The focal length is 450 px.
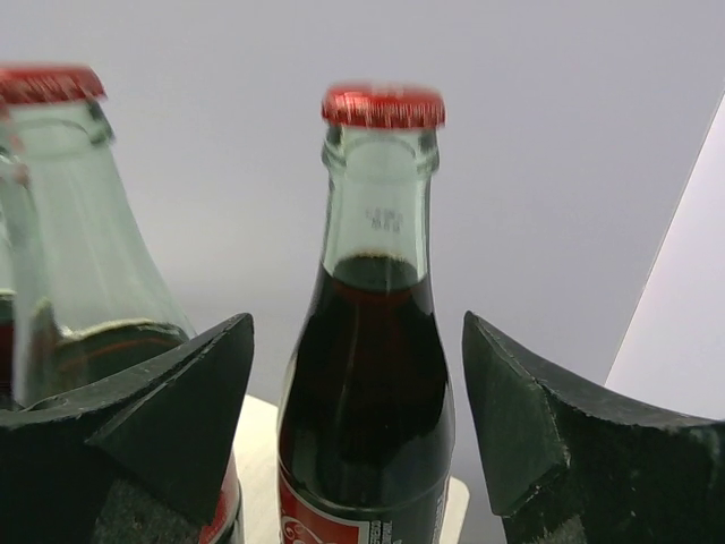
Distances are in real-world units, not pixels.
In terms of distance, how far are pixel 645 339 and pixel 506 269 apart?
5.49 inches

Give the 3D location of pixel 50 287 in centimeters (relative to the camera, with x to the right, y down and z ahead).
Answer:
(-8.3, 0.5, 11.4)

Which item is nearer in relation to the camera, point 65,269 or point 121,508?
point 121,508

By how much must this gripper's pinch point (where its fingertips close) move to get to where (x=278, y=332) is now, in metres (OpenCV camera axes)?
(-0.097, 0.051, 0.342)

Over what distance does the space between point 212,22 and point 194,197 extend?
158 millimetres

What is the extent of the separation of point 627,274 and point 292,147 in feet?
1.069

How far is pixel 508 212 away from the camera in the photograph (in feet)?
1.298

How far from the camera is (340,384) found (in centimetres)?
11.8

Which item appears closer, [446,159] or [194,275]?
[446,159]

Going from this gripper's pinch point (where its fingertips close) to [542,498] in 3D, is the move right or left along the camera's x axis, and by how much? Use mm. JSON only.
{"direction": "right", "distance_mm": 36}

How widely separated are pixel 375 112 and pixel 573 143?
0.322m

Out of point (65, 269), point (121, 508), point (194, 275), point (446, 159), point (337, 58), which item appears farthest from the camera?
point (194, 275)

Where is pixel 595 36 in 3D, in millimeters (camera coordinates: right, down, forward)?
(163, -170, 321)

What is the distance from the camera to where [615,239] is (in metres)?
0.392

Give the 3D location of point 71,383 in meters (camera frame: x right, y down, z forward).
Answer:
(-0.084, 0.032, 0.124)

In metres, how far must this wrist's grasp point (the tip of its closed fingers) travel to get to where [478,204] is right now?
0.277

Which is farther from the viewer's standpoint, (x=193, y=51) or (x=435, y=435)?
(x=193, y=51)

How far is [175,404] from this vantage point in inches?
3.64

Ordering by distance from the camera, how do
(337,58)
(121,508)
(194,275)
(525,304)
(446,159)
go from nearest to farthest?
1. (121,508)
2. (337,58)
3. (446,159)
4. (525,304)
5. (194,275)

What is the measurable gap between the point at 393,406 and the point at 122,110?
0.412 meters

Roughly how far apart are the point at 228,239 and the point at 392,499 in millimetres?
367

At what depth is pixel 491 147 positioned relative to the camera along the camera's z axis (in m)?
0.371

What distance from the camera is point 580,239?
1.303ft

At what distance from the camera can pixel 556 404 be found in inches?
2.97

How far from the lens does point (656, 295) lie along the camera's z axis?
0.395 meters

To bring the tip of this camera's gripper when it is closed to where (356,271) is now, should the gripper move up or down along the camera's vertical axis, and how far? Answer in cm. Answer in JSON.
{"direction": "up", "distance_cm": 1.8}

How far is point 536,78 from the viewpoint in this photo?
1.118 ft
